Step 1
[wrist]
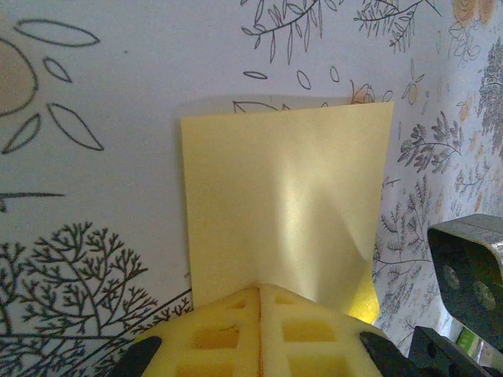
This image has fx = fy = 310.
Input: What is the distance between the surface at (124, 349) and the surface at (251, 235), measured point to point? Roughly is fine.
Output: 4 cm
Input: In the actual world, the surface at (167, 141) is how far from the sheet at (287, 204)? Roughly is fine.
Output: 4 cm
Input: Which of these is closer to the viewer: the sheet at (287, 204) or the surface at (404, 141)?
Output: the sheet at (287, 204)
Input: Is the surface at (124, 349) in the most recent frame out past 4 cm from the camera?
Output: yes
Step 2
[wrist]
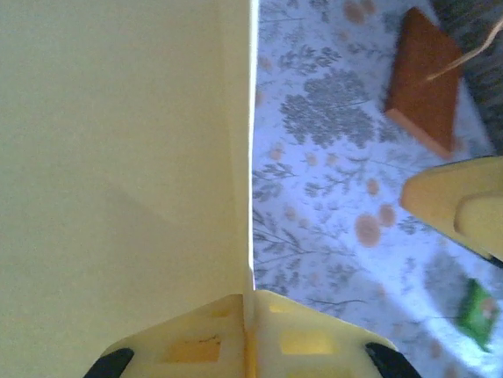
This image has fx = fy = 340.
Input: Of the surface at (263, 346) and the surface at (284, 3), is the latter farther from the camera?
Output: yes
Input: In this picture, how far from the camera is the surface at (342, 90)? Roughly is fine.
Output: 43 cm
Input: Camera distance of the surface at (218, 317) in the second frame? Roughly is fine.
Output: 8 cm
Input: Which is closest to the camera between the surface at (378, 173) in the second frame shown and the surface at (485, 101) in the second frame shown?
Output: the surface at (378, 173) in the second frame shown
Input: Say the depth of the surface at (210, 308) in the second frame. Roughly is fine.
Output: 8 cm
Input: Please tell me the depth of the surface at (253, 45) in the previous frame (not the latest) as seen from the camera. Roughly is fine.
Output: 7 cm
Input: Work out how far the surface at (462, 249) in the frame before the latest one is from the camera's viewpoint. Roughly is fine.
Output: 12 cm
